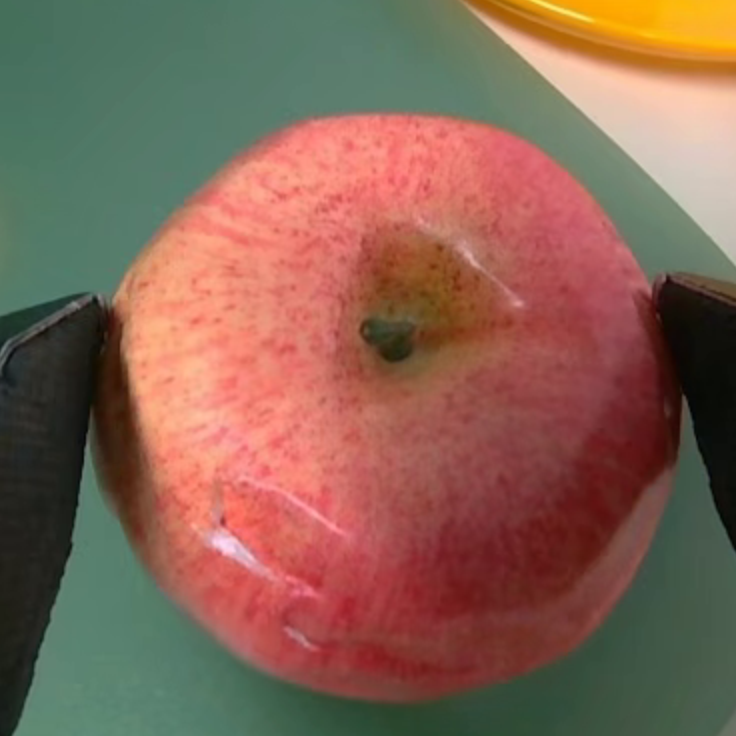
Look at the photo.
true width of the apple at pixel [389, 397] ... 6.6 centimeters.
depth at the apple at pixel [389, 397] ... 8.3 centimeters.
